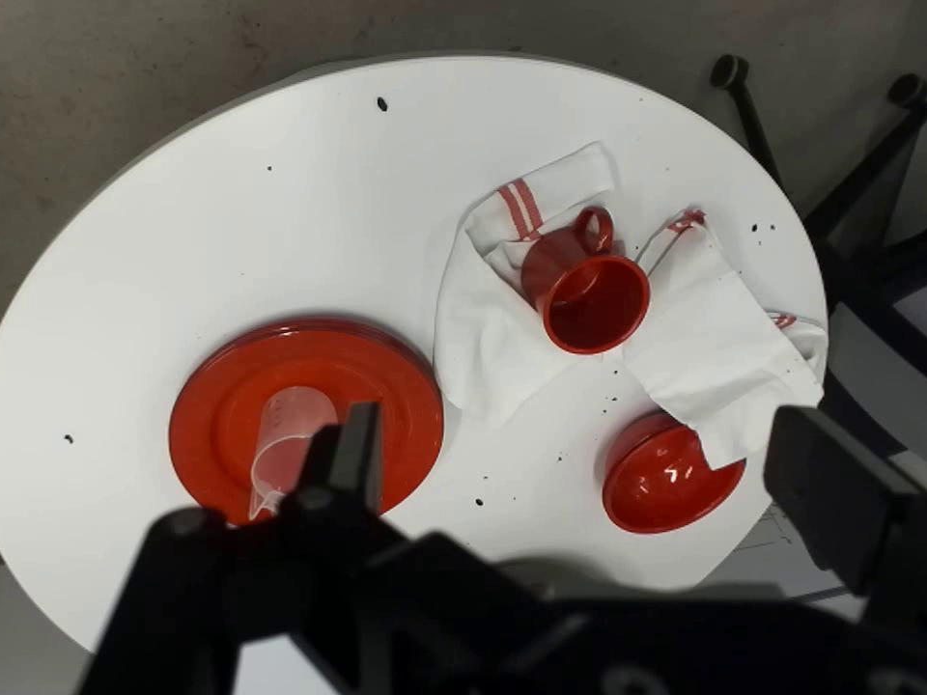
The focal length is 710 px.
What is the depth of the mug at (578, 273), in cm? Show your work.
Actual size ≈ 11.5 cm
Edges: (553, 231), (619, 342)
Size in pixels = sqrt((619 - 553)^2 + (342 - 231)^2) = 129 px
Distance from the camera = focal length * actual size / size in pixels = 710 * 11.5 / 129 = 63.3 cm
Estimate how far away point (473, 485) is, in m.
0.807
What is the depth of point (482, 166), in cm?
58.1
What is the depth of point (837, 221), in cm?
145.5
